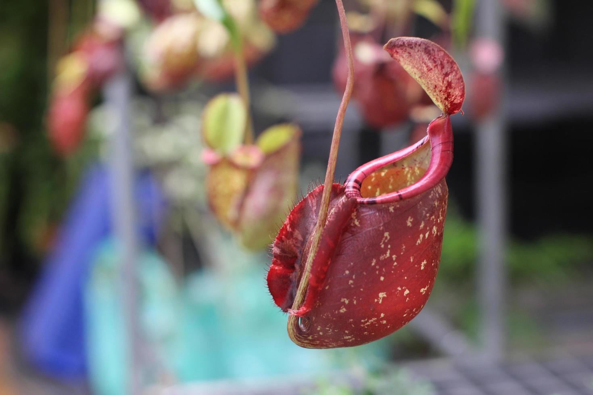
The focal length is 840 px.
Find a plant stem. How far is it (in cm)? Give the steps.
Position in the image: (242, 80)
Endpoints: (229, 16), (251, 143)
Apparent span = √((251 − 229)² + (143 − 16)²) = 129 px
Actual span ≈ 7.2 cm
Depth = focal length × actual span ÷ apparent span = 840 × 7.2 ÷ 129 = 46.9 cm
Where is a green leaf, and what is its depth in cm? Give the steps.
Position in the image: (224, 122)
Endpoints: (220, 152), (228, 93)
Apparent span = √((228 − 220)² + (152 − 93)²) = 60 px
Actual span ≈ 3.5 cm
Depth = focal length × actual span ÷ apparent span = 840 × 3.5 ÷ 60 = 49.0 cm
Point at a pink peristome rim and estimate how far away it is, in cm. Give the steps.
Position in the image: (426, 181)
Endpoints: (352, 198), (452, 141)
Apparent span = √((452 − 352)² + (198 − 141)²) = 115 px
Actual span ≈ 4.7 cm
Depth = focal length × actual span ÷ apparent span = 840 × 4.7 ÷ 115 = 34.3 cm
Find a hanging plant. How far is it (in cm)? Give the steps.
Position in the image: (248, 170)
Endpoints: (230, 93), (265, 246)
Apparent span = √((265 − 230)² + (246 − 93)²) = 157 px
Actual span ≈ 8.9 cm
Depth = focal length × actual span ÷ apparent span = 840 × 8.9 ÷ 157 = 47.6 cm
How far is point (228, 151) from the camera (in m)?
0.493
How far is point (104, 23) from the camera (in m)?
0.655
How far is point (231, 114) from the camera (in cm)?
49.6
